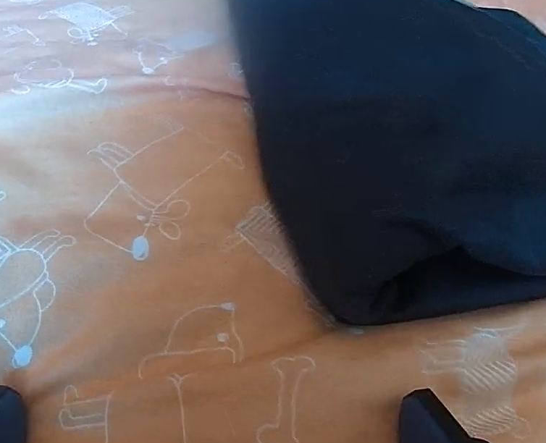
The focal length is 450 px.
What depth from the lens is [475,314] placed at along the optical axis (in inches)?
5.26

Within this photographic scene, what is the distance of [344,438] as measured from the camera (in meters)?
0.10

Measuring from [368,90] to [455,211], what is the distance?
63 mm

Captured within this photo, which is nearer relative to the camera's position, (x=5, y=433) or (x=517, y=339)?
(x=5, y=433)

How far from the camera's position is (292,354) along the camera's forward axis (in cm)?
11.6

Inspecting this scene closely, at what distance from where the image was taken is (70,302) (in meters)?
0.11

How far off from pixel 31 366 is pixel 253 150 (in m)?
0.11

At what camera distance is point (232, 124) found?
0.18 m

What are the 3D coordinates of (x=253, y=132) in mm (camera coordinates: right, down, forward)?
(-7, -35, 176)

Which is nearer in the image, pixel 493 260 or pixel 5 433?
pixel 5 433

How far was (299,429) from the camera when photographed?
0.10 meters

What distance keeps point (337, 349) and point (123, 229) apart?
72 mm

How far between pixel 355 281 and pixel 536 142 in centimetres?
12.0

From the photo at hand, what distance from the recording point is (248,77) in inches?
7.54

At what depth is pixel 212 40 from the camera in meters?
0.23

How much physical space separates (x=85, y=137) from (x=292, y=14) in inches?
4.72

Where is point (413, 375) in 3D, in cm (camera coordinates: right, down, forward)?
(4.0, 4.2, 11.8)

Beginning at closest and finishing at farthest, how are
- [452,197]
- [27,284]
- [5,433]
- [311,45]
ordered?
[5,433]
[27,284]
[452,197]
[311,45]

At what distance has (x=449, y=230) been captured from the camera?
0.13 m

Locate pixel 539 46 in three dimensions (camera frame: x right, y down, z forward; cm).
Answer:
(20.1, -13.4, 27.7)

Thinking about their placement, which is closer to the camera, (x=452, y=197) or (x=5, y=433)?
(x=5, y=433)

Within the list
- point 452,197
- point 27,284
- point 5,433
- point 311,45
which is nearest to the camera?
point 5,433

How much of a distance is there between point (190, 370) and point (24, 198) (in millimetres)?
78
